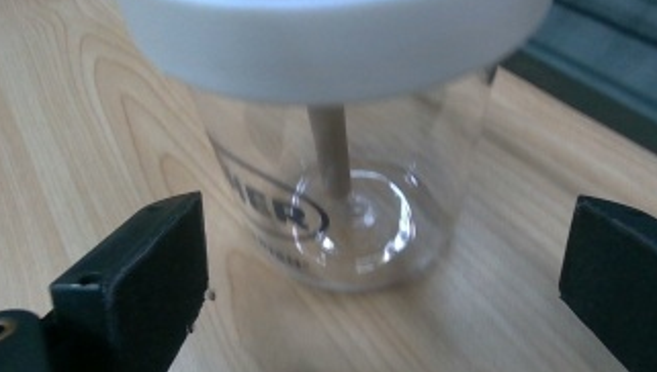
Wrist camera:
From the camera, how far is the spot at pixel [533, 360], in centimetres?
Approx. 12.3 cm.

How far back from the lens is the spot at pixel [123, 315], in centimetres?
Approx. 6.4 cm.

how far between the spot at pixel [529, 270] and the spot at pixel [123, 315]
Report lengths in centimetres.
Approx. 12.1 cm.

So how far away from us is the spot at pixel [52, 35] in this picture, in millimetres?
Approx. 257 mm.

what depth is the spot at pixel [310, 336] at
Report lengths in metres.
Approx. 0.133 m.

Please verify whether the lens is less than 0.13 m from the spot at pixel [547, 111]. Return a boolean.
False

